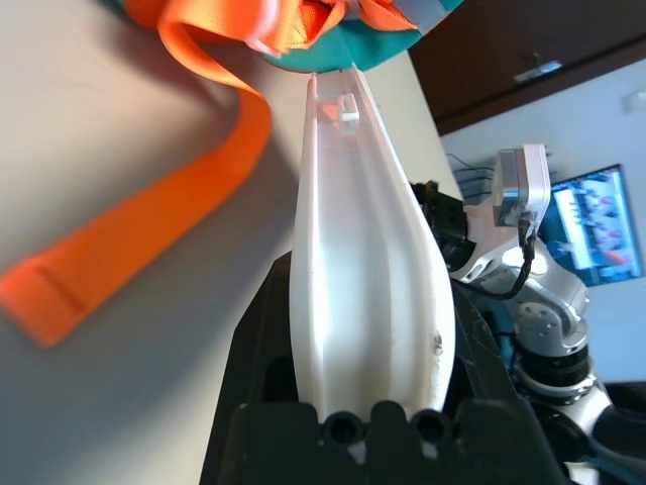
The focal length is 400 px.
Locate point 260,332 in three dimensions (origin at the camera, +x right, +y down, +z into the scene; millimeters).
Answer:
(-13, 19, 85)

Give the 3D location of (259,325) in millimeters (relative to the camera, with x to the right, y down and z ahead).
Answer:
(-14, 18, 88)

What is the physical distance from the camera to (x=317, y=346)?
0.252 ft

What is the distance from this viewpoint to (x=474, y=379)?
73 mm

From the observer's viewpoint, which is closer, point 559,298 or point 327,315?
point 327,315

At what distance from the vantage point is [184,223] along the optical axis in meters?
0.181

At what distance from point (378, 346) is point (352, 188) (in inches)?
1.68

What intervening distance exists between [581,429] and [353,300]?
399 mm

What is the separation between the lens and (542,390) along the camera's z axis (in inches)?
15.05

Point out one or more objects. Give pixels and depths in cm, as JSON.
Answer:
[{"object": "case", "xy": [358, 232], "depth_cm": 9.1}]

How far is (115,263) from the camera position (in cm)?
14.9

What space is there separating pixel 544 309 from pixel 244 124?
0.289m

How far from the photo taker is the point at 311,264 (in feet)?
0.278

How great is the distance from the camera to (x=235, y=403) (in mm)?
71

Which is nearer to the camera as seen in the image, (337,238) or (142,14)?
(337,238)

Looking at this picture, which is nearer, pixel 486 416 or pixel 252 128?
pixel 486 416

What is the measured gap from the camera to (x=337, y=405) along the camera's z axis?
0.239 feet
